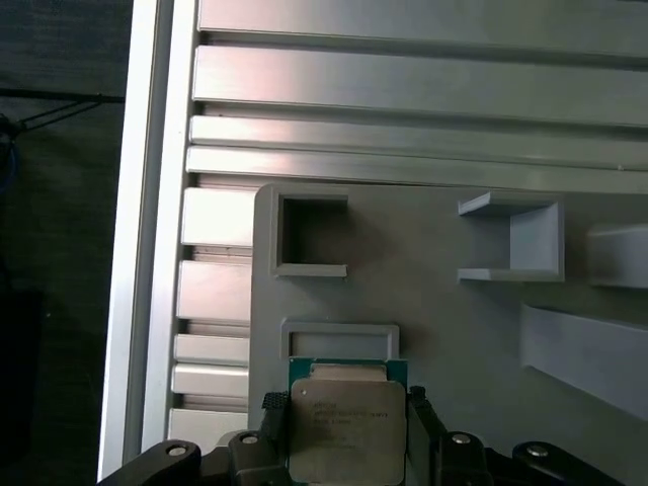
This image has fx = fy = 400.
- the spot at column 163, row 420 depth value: 21.6 centimetres
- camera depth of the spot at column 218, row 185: 22.4 centimetres
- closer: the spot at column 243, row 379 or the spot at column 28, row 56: the spot at column 243, row 379
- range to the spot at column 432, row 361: 20.9 centimetres
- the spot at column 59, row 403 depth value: 106.0 centimetres
